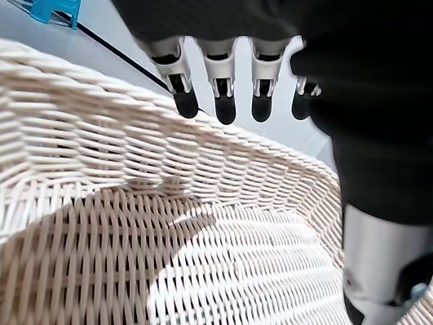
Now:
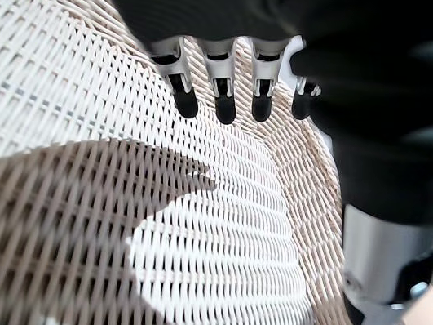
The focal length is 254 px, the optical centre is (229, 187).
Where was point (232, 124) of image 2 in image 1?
[266, 209]
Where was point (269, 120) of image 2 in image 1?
[296, 190]
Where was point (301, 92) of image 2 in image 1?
on the gripper
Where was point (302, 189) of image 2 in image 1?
hidden
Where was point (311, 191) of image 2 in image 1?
hidden
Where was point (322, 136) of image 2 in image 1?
hidden
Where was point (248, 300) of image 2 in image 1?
out of view
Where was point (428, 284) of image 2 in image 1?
on the gripper
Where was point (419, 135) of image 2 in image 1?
on the gripper
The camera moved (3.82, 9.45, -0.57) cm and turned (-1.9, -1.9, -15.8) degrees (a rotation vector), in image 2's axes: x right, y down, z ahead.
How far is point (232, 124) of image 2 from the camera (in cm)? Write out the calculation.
Match in image 1: (266, 209)
Lens distortion: small
Without the rotation = (266, 209) rotated by (1.9, 1.9, 15.8) degrees = (268, 211)
Parallax in y = 211 - 124 = 87 px
Pixels from centre = 211 - 187 = 24 px
Depth = (focal length * move down - pixels from centre * move ahead) / parallax = (254 * 9.45 - 24 * (-0.57)) / 87 = (2400.3 - (-13.68)) / 87 = 2413.98 / 87 = 27.7 cm
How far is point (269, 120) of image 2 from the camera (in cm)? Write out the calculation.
Match in image 1: (296, 190)
Lens distortion: small
Without the rotation = (296, 190) rotated by (1.9, 1.9, 15.8) degrees = (303, 201)
Parallax in y = 201 - 120 = 81 px
Pixels from centre = 201 - 187 = 14 px
Depth = (focal length * move down - pixels from centre * move ahead) / parallax = (254 * 9.45 - 14 * (-0.57)) / 81 = (2400.3 - (-7.98)) / 81 = 2408.28 / 81 = 29.7 cm
